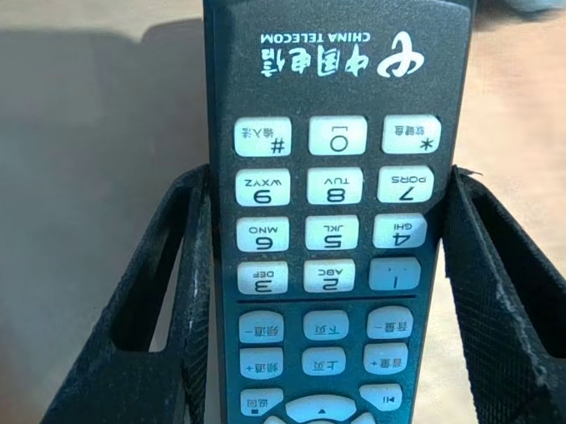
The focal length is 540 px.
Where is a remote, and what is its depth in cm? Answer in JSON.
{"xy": [338, 37], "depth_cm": 9.4}
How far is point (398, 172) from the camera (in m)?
0.103
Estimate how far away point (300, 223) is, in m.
0.106
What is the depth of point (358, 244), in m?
0.107
